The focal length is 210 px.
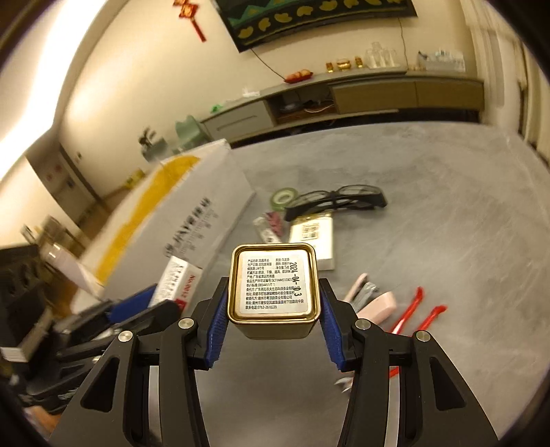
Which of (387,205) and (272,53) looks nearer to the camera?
(387,205)

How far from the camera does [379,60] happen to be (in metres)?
0.97

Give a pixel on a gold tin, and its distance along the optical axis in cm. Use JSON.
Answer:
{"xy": [275, 285], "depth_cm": 10.2}

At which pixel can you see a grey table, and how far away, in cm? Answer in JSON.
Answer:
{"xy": [430, 213], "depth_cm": 22.3}

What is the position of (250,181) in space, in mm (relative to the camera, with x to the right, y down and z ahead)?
(-47, -100, 448)

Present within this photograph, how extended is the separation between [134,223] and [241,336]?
0.34 m

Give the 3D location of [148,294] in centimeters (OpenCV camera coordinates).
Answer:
(-10.3, 5.5, 14.9)

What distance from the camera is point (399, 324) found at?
6.08 inches

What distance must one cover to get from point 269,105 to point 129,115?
2.03 meters

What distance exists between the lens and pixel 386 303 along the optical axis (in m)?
0.16

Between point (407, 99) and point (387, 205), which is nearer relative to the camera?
point (387, 205)

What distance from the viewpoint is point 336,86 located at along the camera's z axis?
42.95 inches

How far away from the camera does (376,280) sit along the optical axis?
0.20 metres

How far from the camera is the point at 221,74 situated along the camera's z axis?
1497 millimetres

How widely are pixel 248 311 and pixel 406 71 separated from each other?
1.53 meters

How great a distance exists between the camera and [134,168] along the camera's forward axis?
280.8cm

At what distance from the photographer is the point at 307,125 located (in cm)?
158.7

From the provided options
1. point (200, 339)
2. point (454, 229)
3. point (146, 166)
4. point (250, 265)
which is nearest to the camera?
point (200, 339)

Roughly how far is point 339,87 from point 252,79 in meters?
0.82
